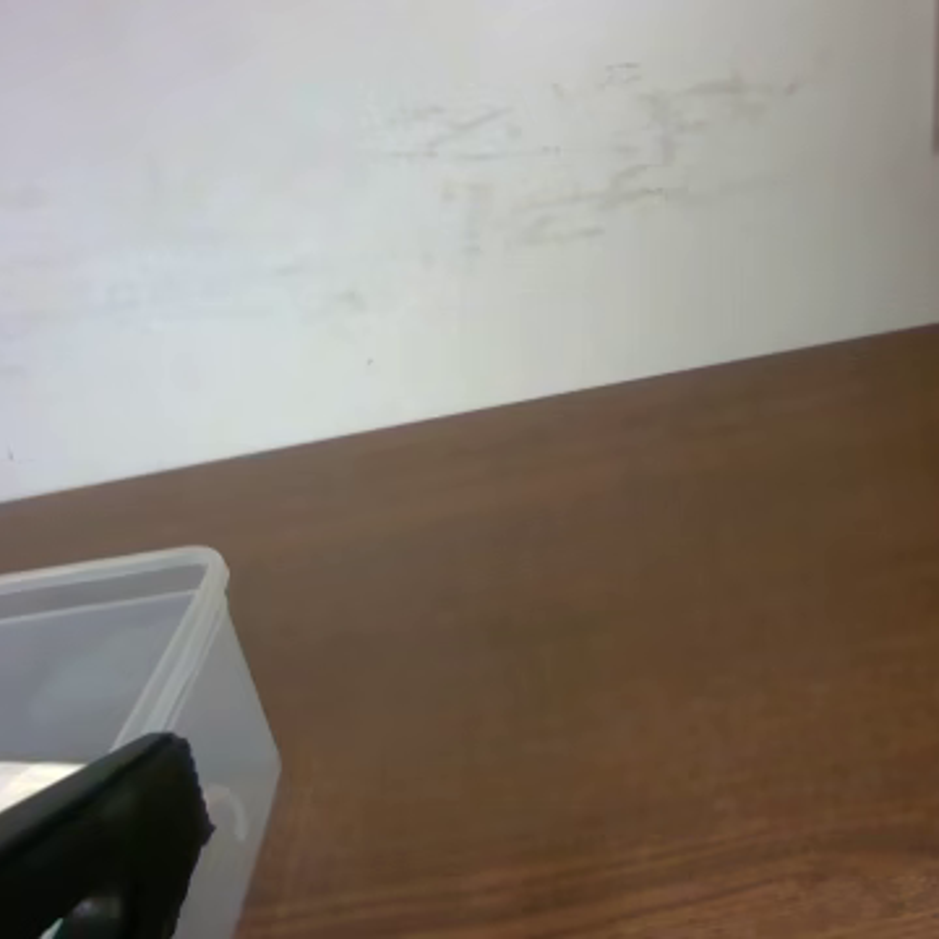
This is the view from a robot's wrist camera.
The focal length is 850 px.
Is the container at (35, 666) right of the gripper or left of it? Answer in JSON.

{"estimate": "left"}

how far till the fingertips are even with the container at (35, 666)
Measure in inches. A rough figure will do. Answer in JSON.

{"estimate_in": 7}

